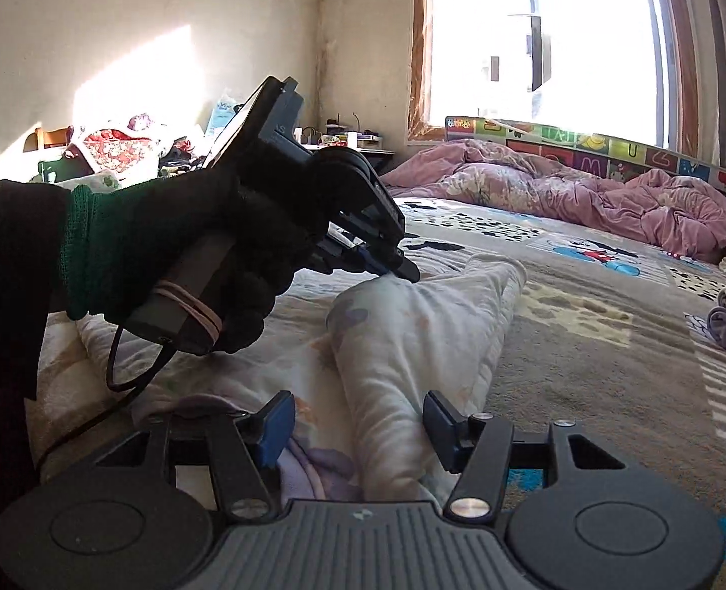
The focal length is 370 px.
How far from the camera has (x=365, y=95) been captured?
2.121 m

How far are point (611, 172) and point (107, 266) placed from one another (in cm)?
185.3

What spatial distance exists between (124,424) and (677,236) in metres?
1.486

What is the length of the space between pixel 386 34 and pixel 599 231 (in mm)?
1722

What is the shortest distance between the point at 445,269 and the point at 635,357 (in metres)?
0.222

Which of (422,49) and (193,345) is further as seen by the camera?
(422,49)

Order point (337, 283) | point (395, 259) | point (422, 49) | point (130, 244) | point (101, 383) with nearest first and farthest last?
1. point (130, 244)
2. point (101, 383)
3. point (395, 259)
4. point (337, 283)
5. point (422, 49)

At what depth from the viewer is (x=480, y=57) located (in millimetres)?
1701

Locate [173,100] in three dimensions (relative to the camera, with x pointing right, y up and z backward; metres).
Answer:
(-0.985, 1.031, -1.593)

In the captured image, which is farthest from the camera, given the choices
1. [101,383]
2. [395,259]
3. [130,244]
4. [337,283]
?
[337,283]

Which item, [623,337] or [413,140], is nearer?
[623,337]

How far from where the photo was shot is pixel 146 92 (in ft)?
4.792

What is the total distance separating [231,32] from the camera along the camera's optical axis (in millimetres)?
1704

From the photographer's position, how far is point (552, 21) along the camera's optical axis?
139.4 centimetres

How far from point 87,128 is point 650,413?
5.276 ft

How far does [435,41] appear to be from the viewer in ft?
5.950

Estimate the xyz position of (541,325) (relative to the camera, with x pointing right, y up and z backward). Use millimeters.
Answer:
(166, -27, -319)

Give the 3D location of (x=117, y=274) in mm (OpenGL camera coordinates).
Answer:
(-118, 11, -153)

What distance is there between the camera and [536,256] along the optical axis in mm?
572

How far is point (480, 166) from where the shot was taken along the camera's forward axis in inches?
59.34

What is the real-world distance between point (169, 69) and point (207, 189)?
78.33 inches

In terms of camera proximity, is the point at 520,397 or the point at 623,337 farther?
the point at 623,337

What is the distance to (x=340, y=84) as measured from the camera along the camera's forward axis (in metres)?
2.211
